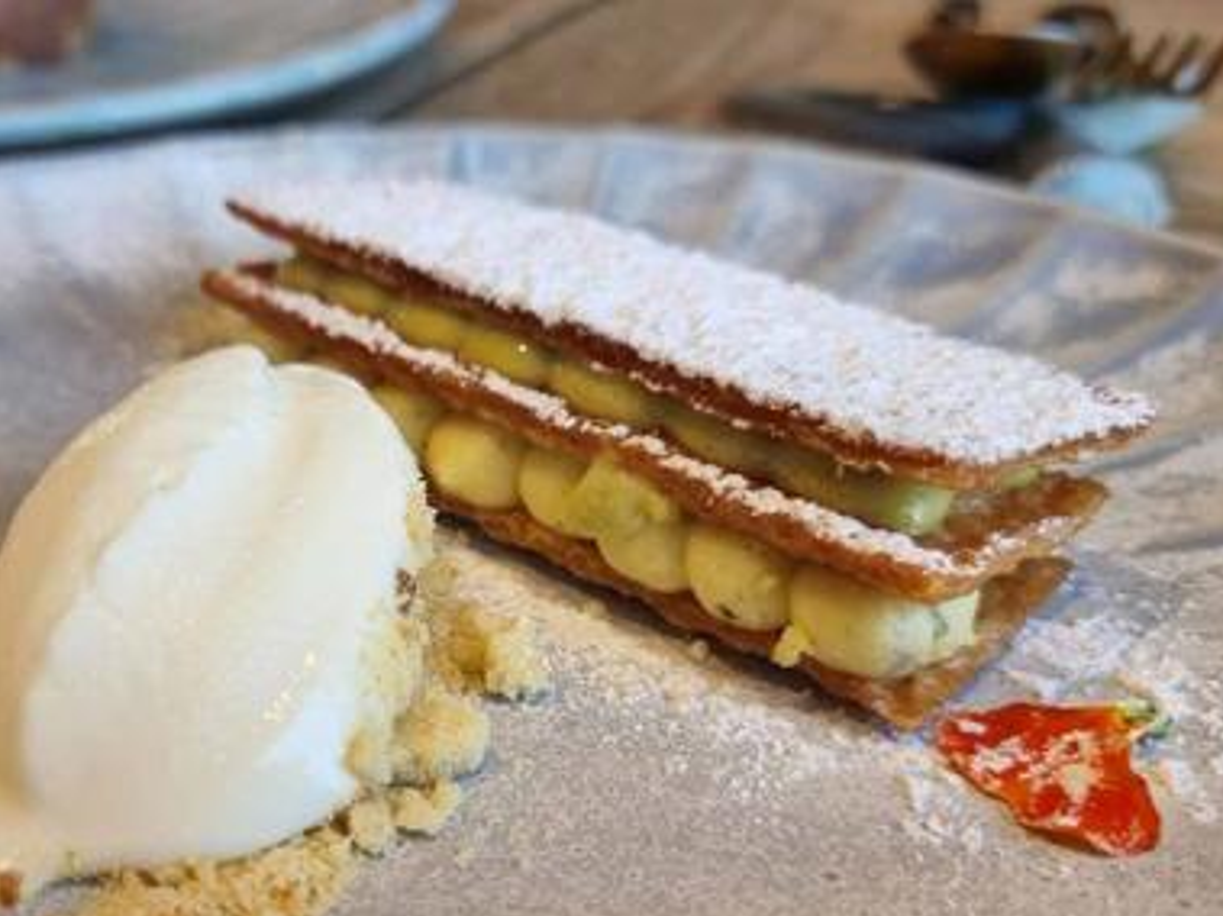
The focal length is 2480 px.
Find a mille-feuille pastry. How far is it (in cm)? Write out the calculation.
Position in the image: (695, 427)
Edge pixels: (230, 201), (1063, 575)
Span in pixels = √((1063 - 230)² + (575 - 201)²) = 913 px
Physical span ≈ 10.2 cm
Depth = focal length × physical span / span in pixels = 2480 × 10.2 / 913 = 27.7 cm
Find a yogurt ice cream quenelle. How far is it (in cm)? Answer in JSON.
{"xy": [185, 627], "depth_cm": 24.3}
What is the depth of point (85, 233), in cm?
36.3
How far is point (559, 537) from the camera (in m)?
0.289
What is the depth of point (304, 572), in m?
0.249
